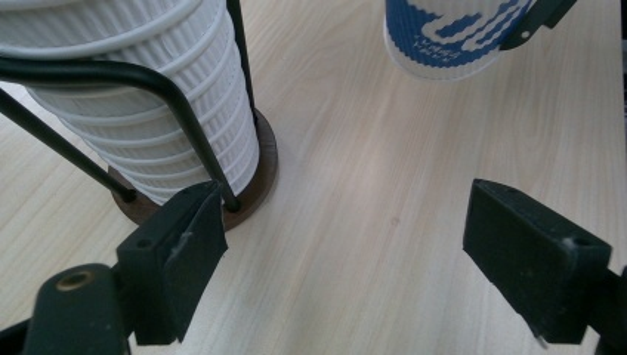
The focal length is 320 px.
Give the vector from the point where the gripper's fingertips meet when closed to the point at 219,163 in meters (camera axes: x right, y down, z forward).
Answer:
(-0.057, -0.015, 0.047)

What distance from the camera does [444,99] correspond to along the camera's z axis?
0.260 meters

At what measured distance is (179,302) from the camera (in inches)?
2.78

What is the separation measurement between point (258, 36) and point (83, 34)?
21.9 centimetres

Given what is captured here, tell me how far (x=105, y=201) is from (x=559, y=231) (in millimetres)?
229

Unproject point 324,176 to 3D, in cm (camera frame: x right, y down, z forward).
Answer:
(0.7, -0.1, 22.0)

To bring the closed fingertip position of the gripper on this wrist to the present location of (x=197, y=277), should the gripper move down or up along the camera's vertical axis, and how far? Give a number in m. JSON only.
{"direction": "down", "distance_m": 0.017}

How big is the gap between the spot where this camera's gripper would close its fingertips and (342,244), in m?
0.093

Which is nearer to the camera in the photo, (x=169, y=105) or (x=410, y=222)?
(x=169, y=105)

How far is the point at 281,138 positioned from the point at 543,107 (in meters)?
0.217

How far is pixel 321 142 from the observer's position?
23.4cm

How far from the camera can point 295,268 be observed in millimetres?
191

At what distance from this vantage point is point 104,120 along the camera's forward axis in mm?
110

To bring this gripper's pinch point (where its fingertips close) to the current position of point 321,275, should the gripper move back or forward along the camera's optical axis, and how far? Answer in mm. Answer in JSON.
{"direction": "forward", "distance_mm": 77}

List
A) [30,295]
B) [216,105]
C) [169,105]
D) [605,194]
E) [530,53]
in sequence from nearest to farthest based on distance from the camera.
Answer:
[169,105] < [216,105] < [30,295] < [605,194] < [530,53]

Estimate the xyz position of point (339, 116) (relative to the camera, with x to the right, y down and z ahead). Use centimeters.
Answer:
(1.9, -4.7, 24.5)

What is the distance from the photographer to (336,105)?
250 mm

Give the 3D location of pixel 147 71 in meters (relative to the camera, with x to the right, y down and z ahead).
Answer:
(-0.049, -0.031, 0.093)

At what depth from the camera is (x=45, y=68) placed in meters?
0.085

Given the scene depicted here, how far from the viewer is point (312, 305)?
0.183m

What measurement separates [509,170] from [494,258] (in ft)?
0.579

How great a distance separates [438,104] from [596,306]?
0.703ft

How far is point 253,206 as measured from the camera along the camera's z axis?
0.199 meters

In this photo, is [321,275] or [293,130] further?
[293,130]

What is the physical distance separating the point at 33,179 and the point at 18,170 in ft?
0.042

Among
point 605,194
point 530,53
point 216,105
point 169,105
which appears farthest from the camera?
point 530,53

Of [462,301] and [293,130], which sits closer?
[462,301]
